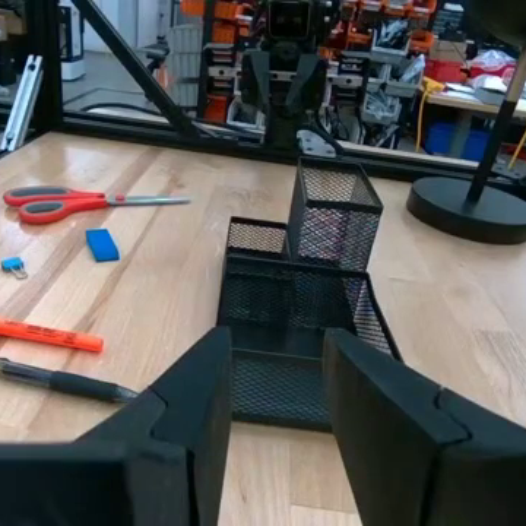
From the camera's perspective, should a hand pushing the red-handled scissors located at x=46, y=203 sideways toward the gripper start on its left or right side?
left
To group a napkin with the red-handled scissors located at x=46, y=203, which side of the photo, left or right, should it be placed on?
left
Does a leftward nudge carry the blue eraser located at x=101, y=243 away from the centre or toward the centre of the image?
away from the centre
